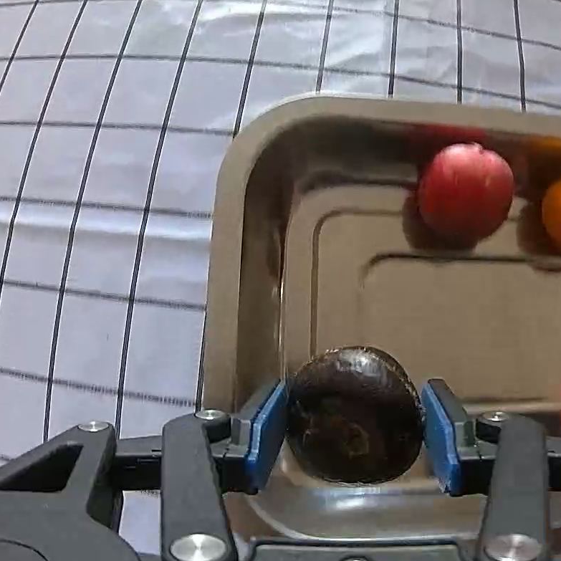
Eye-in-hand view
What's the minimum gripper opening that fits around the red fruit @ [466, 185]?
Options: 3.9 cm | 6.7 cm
3.9 cm

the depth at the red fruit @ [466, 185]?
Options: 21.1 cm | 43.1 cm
21.1 cm

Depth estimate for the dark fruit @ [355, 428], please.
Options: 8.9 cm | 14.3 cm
14.3 cm

